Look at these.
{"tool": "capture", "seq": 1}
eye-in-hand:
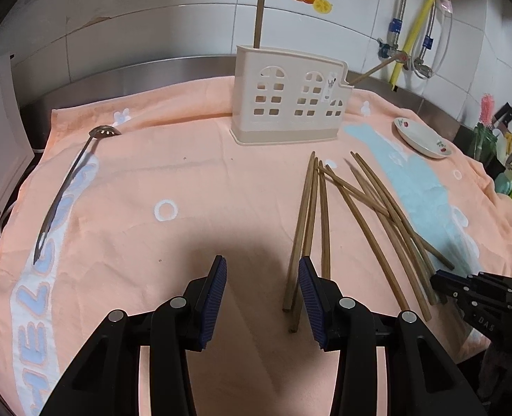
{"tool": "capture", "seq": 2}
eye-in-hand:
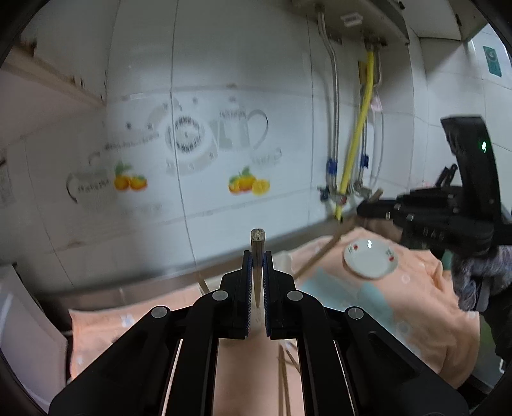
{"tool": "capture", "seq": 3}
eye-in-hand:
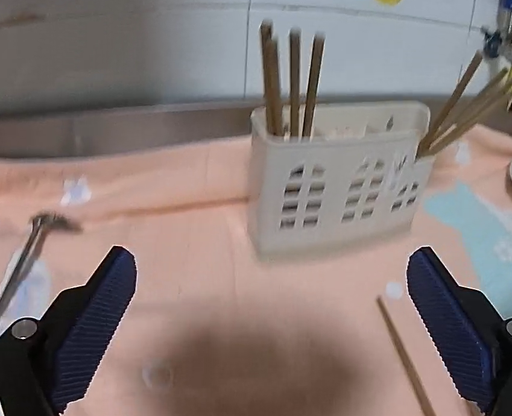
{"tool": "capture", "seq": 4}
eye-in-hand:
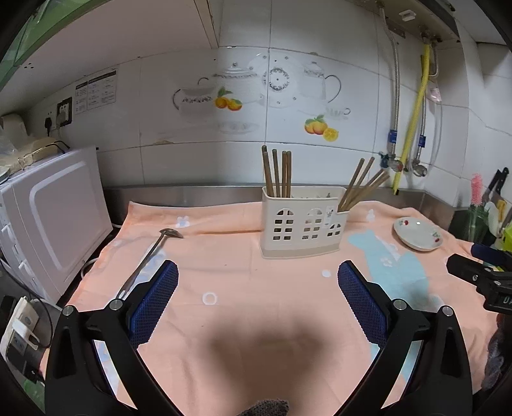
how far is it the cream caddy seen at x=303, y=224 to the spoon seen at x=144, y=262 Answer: 334mm
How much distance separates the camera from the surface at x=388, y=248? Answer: 442mm
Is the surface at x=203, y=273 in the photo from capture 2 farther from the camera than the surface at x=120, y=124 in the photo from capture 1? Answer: yep
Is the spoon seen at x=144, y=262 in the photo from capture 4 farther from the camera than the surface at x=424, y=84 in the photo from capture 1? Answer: nope
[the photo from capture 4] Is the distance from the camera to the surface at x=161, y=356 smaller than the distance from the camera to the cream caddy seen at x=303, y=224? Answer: yep
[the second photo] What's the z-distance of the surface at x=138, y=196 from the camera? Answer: 315mm
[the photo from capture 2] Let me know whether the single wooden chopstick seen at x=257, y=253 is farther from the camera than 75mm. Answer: yep
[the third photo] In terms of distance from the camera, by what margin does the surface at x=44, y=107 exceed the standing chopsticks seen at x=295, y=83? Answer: 144mm
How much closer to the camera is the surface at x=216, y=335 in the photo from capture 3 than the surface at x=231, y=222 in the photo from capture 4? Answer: 189mm
